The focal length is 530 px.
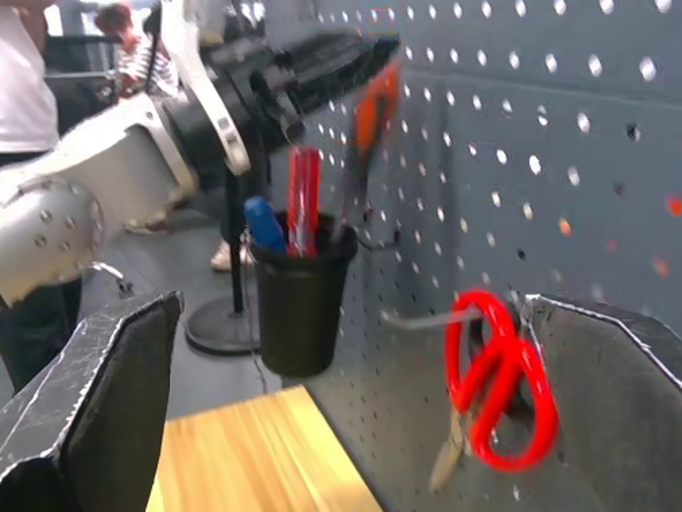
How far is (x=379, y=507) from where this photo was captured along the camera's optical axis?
49.1 centimetres

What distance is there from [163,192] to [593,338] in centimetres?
26.4

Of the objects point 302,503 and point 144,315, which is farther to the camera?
point 302,503

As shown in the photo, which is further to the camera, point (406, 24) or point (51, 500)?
point (406, 24)

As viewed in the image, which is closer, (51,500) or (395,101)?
(51,500)

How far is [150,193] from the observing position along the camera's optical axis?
0.298m

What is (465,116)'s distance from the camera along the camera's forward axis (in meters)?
0.299

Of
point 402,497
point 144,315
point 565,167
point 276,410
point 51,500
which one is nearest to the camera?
point 51,500

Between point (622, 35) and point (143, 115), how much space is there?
23.2 cm

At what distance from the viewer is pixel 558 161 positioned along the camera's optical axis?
9.73 inches

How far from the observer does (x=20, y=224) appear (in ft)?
0.864

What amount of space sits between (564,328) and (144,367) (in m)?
0.071

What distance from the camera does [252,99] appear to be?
0.298 metres

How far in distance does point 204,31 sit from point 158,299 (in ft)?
0.784

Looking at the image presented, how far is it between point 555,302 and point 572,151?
0.535ft

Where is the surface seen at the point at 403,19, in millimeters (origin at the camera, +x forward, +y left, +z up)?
(336, -40, 150)

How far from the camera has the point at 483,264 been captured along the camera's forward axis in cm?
30.9

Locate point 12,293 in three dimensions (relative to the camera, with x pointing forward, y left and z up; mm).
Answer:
(270, 172, -20)

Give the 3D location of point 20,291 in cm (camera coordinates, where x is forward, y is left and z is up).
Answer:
(27.3, 17.0, -1.9)

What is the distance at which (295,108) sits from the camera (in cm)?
30.9

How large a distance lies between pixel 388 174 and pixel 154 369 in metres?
0.319

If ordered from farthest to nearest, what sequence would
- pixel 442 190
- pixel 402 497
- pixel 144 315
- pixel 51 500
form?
pixel 402 497
pixel 442 190
pixel 144 315
pixel 51 500

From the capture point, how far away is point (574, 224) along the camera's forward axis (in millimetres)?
245
